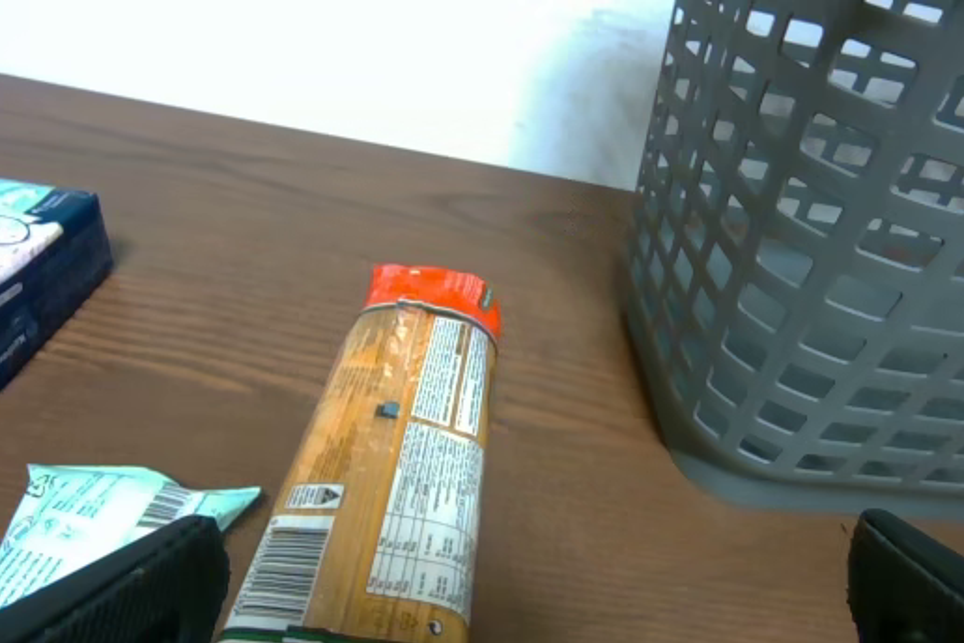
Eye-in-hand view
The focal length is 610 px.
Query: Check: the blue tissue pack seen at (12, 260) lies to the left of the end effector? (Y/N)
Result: Y
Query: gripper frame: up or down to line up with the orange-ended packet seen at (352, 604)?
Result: down
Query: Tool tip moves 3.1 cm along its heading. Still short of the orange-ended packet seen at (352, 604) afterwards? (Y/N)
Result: Y
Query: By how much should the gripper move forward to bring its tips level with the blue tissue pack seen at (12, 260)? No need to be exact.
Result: 0.19 m
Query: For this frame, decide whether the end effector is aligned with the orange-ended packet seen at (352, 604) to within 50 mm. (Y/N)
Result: N
